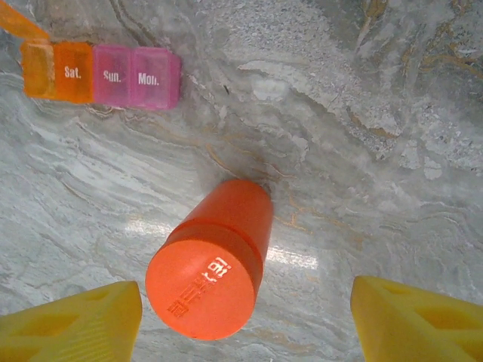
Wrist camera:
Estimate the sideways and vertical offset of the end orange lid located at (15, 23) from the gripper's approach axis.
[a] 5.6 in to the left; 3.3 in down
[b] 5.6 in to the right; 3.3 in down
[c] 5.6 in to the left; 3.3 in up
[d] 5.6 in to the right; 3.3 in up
c
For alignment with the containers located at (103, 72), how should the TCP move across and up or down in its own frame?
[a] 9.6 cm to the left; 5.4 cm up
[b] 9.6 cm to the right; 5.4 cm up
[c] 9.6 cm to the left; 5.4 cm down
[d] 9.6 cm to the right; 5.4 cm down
a
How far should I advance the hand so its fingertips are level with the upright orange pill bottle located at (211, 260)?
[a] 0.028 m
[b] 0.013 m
a
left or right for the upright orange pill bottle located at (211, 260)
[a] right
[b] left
b
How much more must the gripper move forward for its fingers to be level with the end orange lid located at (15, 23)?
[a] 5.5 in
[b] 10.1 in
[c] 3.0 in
a
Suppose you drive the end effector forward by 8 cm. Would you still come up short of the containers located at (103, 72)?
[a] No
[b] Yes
b
